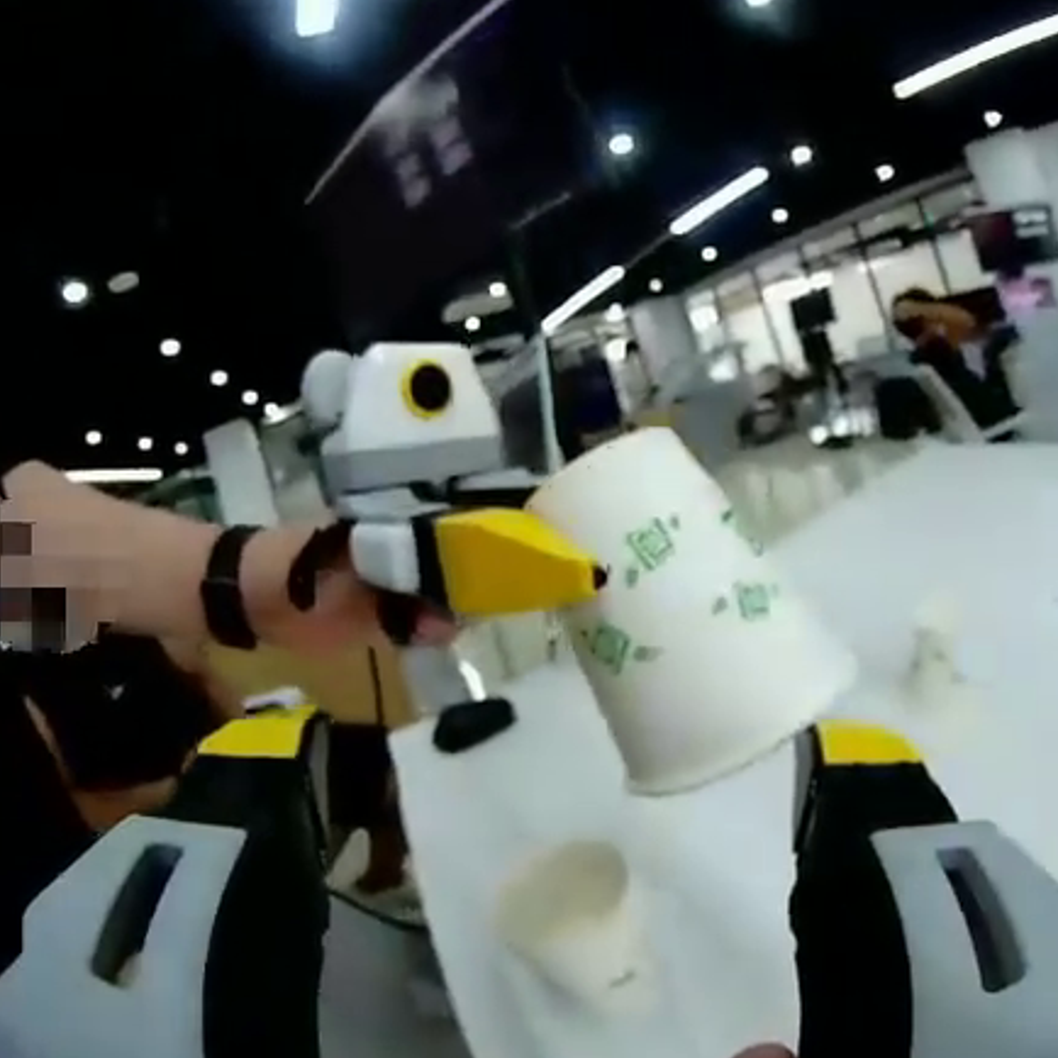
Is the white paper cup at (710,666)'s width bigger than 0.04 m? Yes.
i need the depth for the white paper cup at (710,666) It's about 11.1 cm away.
